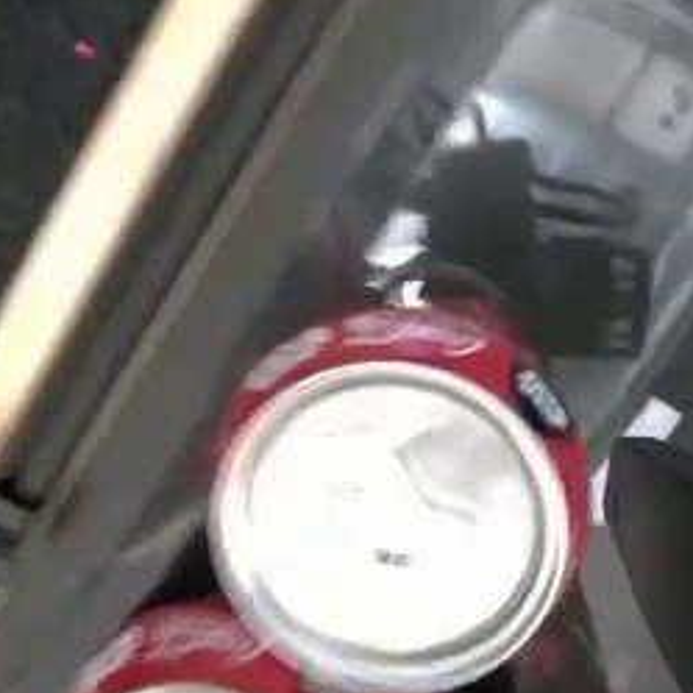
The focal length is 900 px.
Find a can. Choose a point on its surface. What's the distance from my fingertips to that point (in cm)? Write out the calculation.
Where the fingertips would meet: at (301, 480), depth: about 11.0 cm
Can: at (396, 505), depth: about 14.1 cm
Forward = object depth - fingertip depth = 14.1 - 11.0 = 3.1 cm
Right of the fingertips: about 1.8 cm
Down from the fingertips: about 0.9 cm
Total distance = sqrt(forward^2 + right^2 + down^2) = sqrt(3.1^2 + 1.8^2 + 0.9^2) = 3.7 cm
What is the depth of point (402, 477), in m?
0.140
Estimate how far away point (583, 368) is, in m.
0.254
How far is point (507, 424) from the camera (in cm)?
13.6
